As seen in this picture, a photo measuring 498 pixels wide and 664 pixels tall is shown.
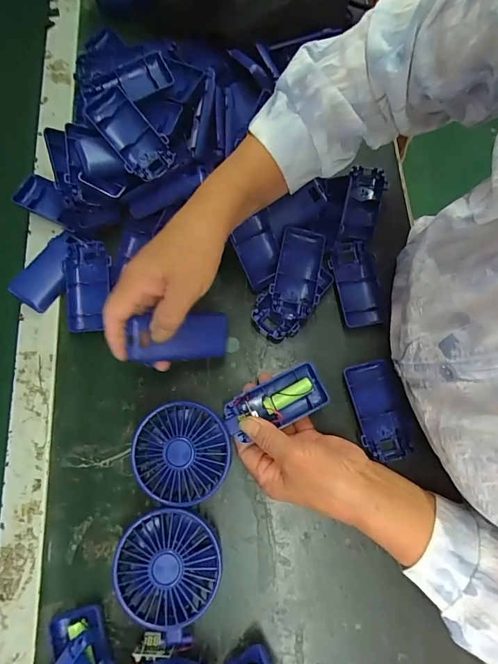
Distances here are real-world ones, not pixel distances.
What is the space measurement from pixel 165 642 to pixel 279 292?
0.32 m

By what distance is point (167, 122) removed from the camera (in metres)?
0.40

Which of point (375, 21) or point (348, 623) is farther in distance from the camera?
point (348, 623)

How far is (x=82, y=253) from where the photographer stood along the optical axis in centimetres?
41.0

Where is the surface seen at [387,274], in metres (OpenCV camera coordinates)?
(0.149, -0.062, 0.419)

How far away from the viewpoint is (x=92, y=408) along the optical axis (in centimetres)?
39.1

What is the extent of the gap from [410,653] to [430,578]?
0.11m

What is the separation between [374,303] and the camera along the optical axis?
413 mm

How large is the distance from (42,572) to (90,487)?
0.255ft

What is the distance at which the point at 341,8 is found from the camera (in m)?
0.49

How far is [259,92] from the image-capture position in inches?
16.01

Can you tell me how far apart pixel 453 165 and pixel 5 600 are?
2.170ft

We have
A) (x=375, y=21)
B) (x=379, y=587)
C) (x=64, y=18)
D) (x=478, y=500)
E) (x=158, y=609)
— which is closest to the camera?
(x=478, y=500)

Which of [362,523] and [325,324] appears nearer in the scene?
[362,523]

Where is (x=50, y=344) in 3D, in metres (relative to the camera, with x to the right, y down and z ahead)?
(-0.202, 0.012, 0.398)

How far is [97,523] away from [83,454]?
0.06 meters

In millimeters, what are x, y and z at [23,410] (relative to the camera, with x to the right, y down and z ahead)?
(-219, 77, 380)

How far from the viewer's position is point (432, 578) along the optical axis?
0.29m

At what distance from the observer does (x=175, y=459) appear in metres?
0.34

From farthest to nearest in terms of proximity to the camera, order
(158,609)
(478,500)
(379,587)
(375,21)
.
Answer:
(379,587) > (158,609) > (375,21) > (478,500)

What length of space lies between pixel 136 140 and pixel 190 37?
175 mm

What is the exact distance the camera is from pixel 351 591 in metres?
0.35

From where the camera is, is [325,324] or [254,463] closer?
[254,463]
